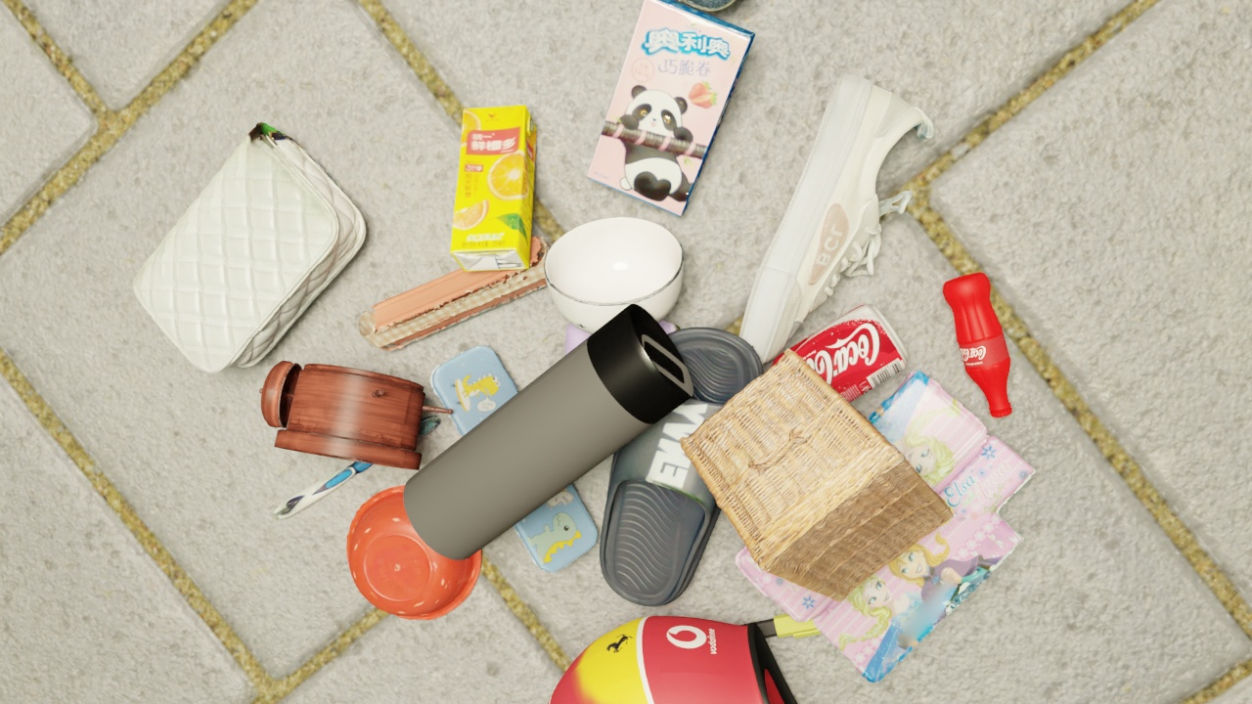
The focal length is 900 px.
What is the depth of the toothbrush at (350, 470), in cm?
82.5
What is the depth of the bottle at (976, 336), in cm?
73.5
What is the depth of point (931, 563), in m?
0.731
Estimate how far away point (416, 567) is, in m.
0.792
